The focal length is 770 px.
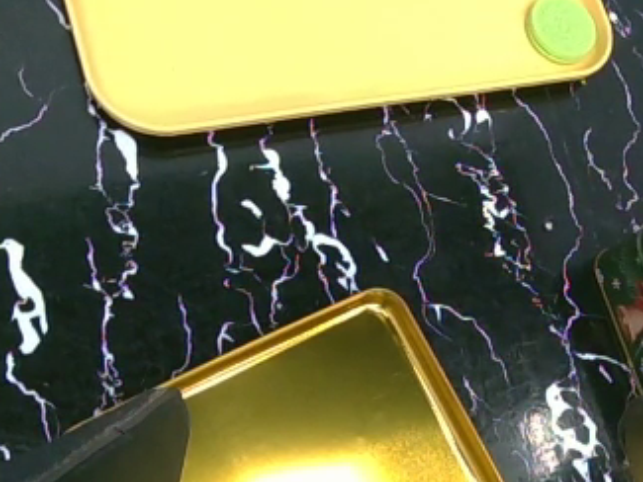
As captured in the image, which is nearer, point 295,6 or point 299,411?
point 299,411

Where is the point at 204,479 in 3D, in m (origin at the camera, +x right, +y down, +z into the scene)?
(-0.051, 0.106, 0.341)

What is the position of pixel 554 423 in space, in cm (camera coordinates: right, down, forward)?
(12.3, 9.6, 38.8)

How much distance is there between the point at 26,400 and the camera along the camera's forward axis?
13.35 inches

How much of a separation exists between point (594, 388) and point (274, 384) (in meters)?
0.175

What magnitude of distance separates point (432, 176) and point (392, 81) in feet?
0.189

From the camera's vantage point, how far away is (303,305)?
381 mm

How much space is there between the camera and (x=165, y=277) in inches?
14.59

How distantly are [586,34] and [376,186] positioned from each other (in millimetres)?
174

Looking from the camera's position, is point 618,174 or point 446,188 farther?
point 618,174

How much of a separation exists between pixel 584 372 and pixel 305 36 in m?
0.236

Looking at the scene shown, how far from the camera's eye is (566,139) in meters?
0.452

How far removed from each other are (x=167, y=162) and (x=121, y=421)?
278mm

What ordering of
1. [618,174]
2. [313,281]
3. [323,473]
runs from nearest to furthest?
[323,473] < [313,281] < [618,174]

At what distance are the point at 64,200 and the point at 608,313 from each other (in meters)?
0.288

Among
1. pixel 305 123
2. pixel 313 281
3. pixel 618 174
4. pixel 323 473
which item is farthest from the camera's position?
pixel 618 174

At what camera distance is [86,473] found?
107 millimetres

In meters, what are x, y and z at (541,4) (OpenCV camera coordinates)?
(0.134, -0.143, 0.469)

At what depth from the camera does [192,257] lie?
1.236 feet

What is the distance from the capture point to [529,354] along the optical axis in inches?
15.68

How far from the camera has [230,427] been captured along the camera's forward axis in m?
0.351

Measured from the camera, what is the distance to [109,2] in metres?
0.410

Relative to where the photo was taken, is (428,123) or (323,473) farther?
(428,123)
